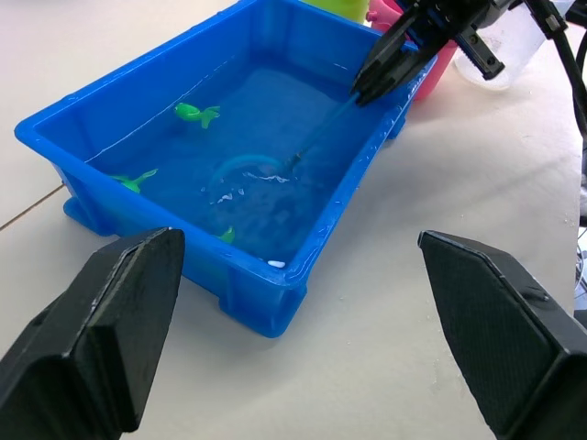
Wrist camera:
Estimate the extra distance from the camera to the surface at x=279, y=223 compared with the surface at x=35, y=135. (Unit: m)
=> around 0.062 m
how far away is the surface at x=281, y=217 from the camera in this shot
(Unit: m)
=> around 0.255 m
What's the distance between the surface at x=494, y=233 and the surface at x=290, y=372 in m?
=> around 0.206 m
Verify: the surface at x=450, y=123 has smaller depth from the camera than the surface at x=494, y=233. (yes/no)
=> no
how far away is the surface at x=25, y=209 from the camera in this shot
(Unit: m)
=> around 0.248 m
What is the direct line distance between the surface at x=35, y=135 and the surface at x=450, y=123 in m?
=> around 0.360 m
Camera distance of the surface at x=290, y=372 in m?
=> around 0.208 m
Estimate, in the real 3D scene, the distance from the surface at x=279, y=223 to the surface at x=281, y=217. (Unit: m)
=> around 0.005 m
